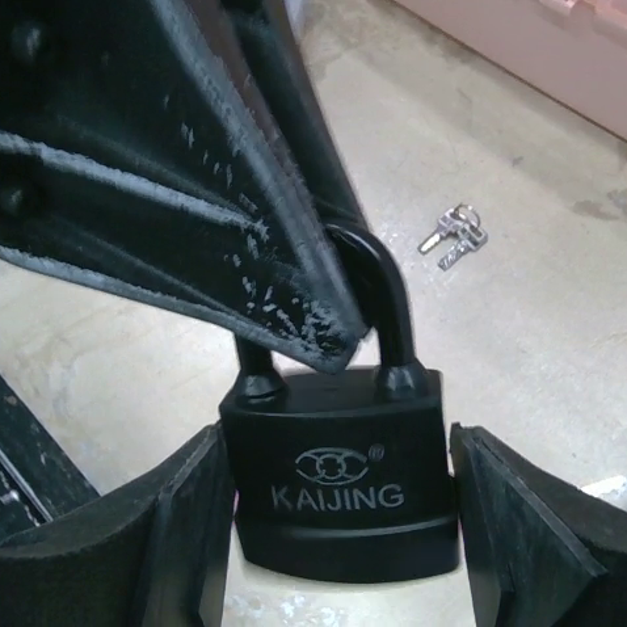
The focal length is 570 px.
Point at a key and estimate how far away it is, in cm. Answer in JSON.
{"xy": [461, 214], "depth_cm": 41.2}
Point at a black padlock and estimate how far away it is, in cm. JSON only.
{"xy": [333, 437], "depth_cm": 12.3}
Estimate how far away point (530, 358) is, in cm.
37.6
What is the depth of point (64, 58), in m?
0.10
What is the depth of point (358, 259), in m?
0.12
